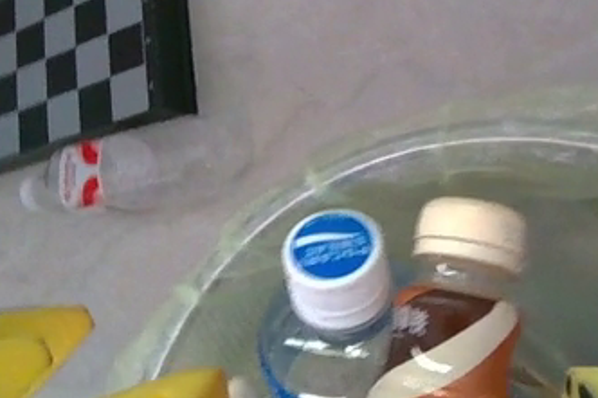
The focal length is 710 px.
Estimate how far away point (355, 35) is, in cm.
55.0
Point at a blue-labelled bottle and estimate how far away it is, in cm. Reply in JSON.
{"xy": [325, 337], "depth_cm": 21.9}
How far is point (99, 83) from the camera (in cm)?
61.1
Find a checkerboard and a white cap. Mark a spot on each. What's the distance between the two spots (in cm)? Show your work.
Checkerboard: at (69, 53), depth ≈ 63.4 cm
White cap: at (485, 233), depth ≈ 20.4 cm
Offset across the image ≈ 32.8 cm
Depth offset = 63.4 − 20.4 = 43.0 cm
Distance = √(offset across the image² + depth offset²) = √(32.8² + 43.0²) = 54.1 cm
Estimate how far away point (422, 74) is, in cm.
52.0
